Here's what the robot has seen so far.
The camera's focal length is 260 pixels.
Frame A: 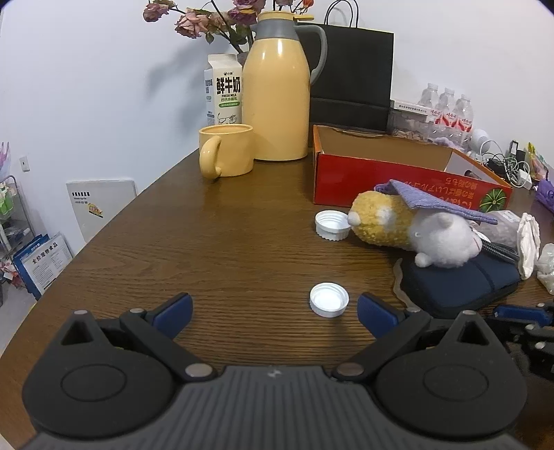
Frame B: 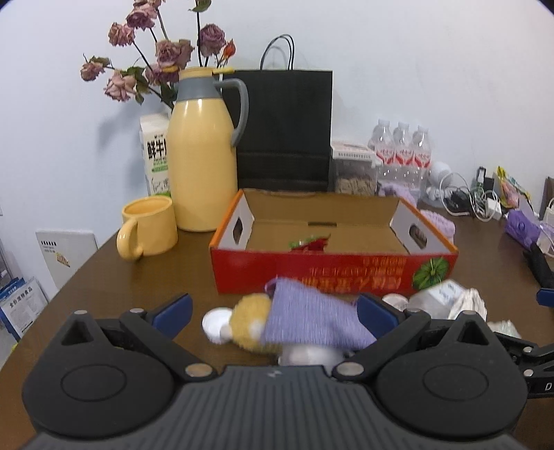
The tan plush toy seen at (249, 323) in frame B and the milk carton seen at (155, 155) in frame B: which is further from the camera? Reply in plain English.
The milk carton is deeper.
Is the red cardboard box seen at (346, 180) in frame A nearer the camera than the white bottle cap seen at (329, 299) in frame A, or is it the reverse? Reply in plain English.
the white bottle cap
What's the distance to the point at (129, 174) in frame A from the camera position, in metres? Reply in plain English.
I'd estimate 0.840 m.
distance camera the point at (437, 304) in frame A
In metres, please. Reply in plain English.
I'd say 0.163 m.
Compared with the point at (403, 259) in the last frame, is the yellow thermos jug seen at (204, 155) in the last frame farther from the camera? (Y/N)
Y.
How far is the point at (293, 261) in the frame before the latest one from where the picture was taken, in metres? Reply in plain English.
The camera is 0.241 m from the point at (293, 261) in the frame before the latest one.
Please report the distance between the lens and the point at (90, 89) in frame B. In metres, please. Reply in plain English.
Maybe 0.587 m.
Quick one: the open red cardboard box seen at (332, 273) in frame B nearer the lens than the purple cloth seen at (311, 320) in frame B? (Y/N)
N.
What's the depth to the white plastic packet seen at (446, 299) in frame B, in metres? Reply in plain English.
Roughly 0.239 m.
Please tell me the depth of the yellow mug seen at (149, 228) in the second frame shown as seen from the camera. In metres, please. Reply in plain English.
I'd estimate 0.388 m.
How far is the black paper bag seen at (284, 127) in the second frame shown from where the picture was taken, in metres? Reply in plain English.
0.556 m.
